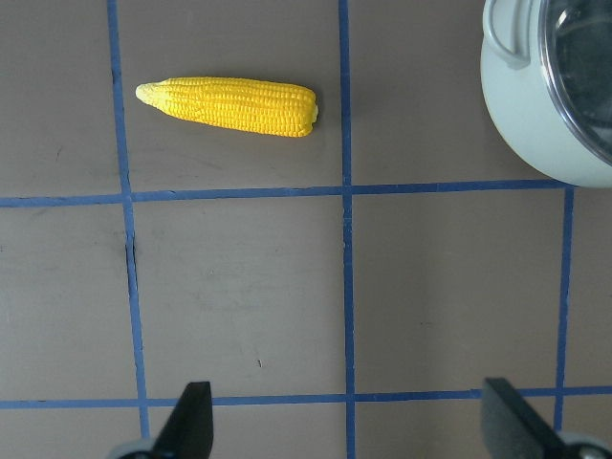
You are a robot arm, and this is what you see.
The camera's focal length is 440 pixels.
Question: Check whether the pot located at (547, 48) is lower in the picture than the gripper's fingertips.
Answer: No.

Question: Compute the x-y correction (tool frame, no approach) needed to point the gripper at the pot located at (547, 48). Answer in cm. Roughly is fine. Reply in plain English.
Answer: Needs 16 cm to the right and 17 cm up to point at the pot.

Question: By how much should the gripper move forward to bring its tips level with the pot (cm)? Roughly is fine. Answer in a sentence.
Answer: The pot is 18 cm ahead.

